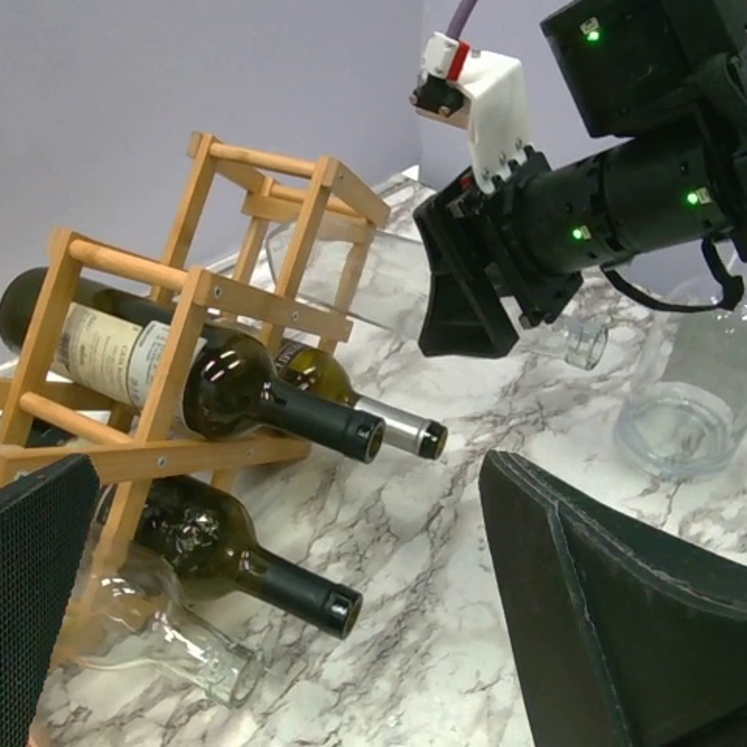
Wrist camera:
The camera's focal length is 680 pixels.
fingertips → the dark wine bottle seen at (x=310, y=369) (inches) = 14.5
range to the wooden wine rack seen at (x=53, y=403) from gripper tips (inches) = 12.4
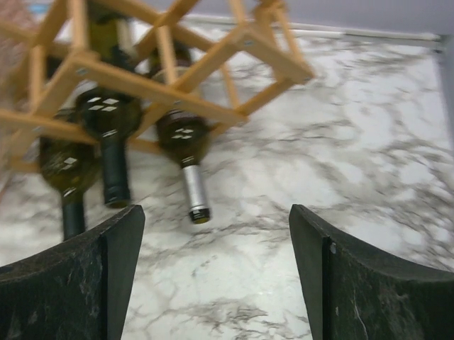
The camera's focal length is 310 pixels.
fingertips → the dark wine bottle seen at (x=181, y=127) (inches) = 10.1
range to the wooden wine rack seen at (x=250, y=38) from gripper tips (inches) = 7.8
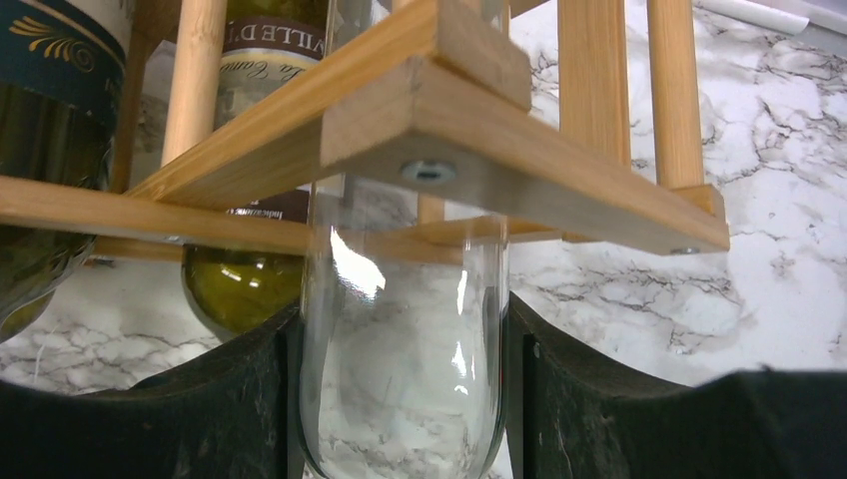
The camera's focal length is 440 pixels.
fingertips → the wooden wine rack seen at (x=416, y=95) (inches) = 4.3
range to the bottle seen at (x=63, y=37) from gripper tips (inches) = 5.3
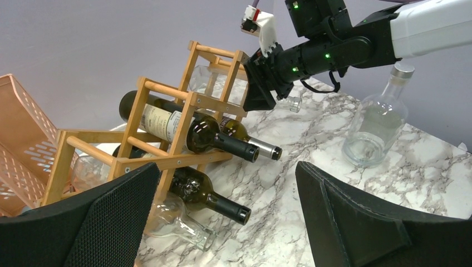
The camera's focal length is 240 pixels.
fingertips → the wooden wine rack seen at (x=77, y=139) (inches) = 11.0
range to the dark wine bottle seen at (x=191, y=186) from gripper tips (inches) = 11.1
